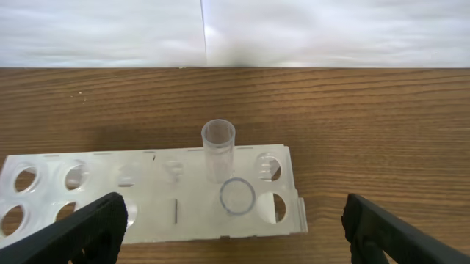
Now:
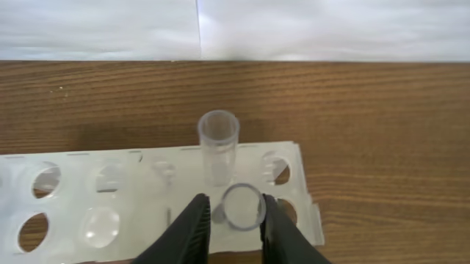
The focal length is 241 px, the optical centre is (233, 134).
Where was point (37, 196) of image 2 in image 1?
[69, 188]
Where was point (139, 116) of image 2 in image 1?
[150, 119]
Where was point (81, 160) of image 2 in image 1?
[104, 159]
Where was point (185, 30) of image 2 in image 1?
[192, 40]
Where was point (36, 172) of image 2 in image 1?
[68, 168]
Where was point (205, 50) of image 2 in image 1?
[210, 57]
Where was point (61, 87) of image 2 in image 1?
[80, 92]
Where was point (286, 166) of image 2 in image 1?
[279, 166]
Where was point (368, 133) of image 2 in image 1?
[361, 135]
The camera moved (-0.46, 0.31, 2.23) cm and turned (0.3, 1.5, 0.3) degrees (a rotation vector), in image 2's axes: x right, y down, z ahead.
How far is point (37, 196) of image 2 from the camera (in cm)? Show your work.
In image 1: (69, 188)
Lens distortion: small
With the camera's turn undone = (69, 188) rotated by (-0.3, -1.5, -0.3) degrees = (60, 191)
Disparity in x = 60 - 37 = 23 px
Pixels from centre = 60 - 233 = -173 px
Depth = (focal length * move right - pixels from centre * move ahead) / disparity = (241 * (-0.46) - (-173) * 2.23) / 23 = (-110.86 - (-385.79)) / 23 = 274.93 / 23 = 12.0 cm
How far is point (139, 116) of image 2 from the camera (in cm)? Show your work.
In image 1: (150, 119)
Lens distortion: small
With the camera's turn undone = (150, 119) rotated by (-0.3, -1.5, -0.3) degrees = (143, 121)
Disparity in y = 121 - 116 = 5 px, too small to triangulate
Depth ≈ 24.1 cm
